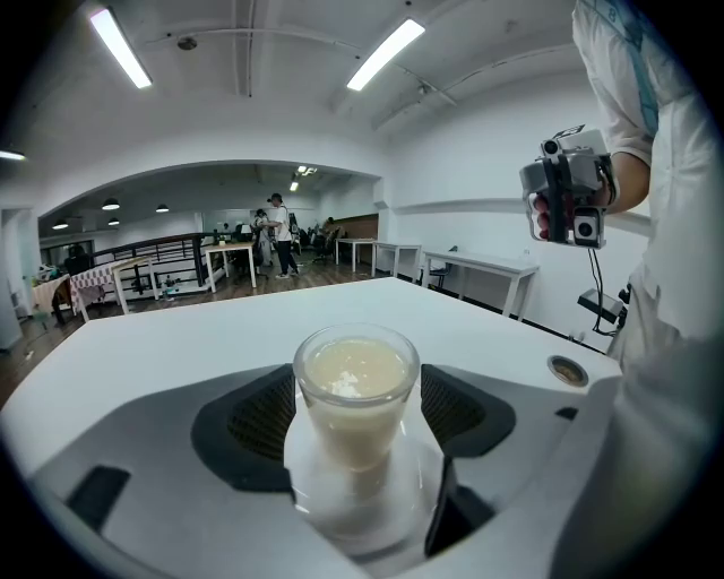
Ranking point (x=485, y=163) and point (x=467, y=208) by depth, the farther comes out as point (x=467, y=208).
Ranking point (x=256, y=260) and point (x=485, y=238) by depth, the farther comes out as point (x=256, y=260).
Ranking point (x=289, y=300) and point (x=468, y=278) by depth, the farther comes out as point (x=468, y=278).
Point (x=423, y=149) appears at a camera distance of 7.4 ft.
